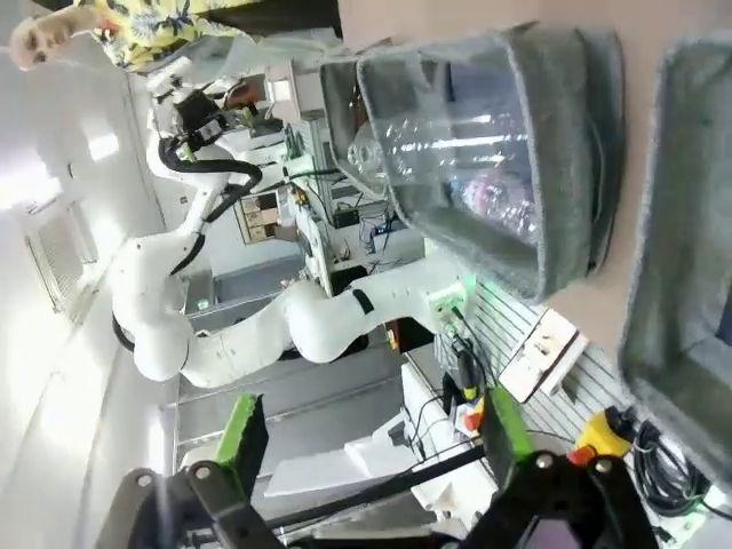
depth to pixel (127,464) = 2.53 meters
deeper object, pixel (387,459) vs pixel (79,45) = pixel (79,45)
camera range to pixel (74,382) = 2.18 meters
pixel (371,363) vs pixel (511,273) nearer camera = pixel (511,273)
